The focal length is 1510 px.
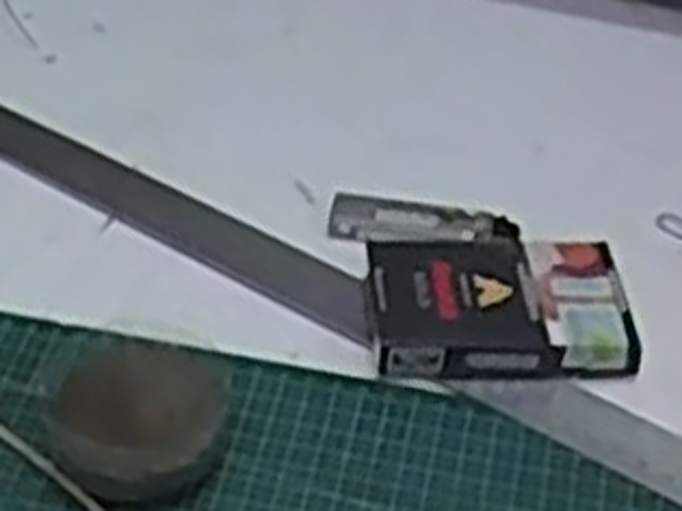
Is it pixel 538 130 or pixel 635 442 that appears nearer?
pixel 635 442

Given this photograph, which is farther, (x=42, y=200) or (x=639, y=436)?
(x=42, y=200)

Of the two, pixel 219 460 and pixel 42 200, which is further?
pixel 42 200

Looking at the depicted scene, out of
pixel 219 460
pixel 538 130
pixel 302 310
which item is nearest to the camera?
pixel 219 460

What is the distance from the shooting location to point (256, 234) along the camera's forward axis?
0.637 meters

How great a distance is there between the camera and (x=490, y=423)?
1.823 feet

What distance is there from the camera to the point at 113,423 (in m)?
0.492

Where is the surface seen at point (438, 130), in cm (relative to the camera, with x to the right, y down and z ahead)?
(4.5, -5.8, 70.4)

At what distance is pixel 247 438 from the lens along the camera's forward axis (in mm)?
542

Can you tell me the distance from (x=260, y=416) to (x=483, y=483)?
8.4 centimetres

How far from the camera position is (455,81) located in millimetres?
743

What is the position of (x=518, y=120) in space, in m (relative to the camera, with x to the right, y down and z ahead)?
(0.079, -0.061, 0.686)

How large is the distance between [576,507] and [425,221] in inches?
6.06

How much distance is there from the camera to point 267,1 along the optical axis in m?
0.804

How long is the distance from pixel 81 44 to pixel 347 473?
12.57 inches

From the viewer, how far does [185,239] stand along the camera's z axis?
0.632 meters

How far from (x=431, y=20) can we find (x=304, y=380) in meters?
0.270

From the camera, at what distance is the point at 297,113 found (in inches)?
28.20

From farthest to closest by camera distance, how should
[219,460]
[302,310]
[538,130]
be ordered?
[538,130], [302,310], [219,460]

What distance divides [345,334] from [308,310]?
0.069 ft

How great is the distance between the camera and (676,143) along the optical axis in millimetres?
690

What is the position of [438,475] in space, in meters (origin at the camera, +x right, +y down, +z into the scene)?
(0.035, 0.078, 0.537)

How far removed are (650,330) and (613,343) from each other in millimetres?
28
